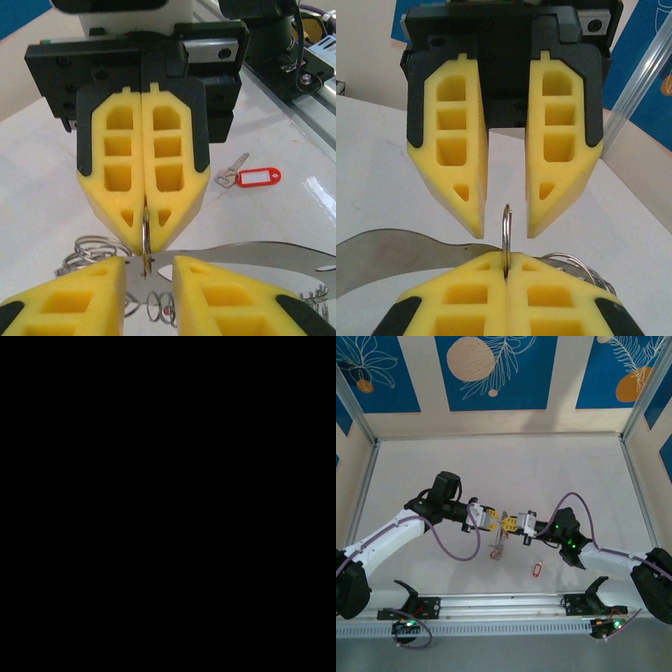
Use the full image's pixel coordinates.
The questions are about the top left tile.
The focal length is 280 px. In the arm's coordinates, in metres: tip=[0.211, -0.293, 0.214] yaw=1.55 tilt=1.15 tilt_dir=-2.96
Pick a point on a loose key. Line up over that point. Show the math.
Loose key: pixel (228, 171)
Going straight down, the gripper lands at: (245, 334)
Gap right in the image ≈ 0.017 m (measured parallel to the ground, though from here the point appears left of the landing spot)
Gap up in the image ≈ 0.168 m
Image right, in the arm's axes = (cos(yaw), sin(yaw)) = (cos(1.55), sin(1.55)) = (0.021, 1.000)
Image up, in the arm's axes = (-sin(yaw), cos(yaw)) = (-1.000, 0.021)
Move = gap right × image right + gap up × image up = 0.017 × (0.021, 1.000) + 0.168 × (-1.000, 0.021) = (-0.168, 0.021) m
Goal = tip + move = (0.211, -0.293) + (-0.168, 0.021) = (0.043, -0.272) m
Length of the move = √((-0.168)² + 0.021²) = 0.169 m
Already lined up (within 0.02 m)? 0.169 ≥ 0.02, so no
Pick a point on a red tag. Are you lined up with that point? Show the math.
Red tag: pixel (259, 176)
Going straight down, the gripper lands at: (245, 334)
Gap right in the image ≈ 0.048 m
Gap up in the image ≈ 0.151 m
Image right, in the arm's axes = (cos(yaw), sin(yaw)) = (cos(1.55), sin(1.55)) = (0.021, 1.000)
Image up, in the arm's axes = (-sin(yaw), cos(yaw)) = (-1.000, 0.021)
Move = gap right × image right + gap up × image up = 0.048 × (0.021, 1.000) + 0.151 × (-1.000, 0.021) = (-0.150, 0.051) m
Goal = tip + move = (0.211, -0.293) + (-0.150, 0.051) = (0.061, -0.242) m
Length of the move = √((-0.150)² + 0.051²) = 0.158 m
Lined up (within 0.02 m)? 0.158 ≥ 0.02, so no
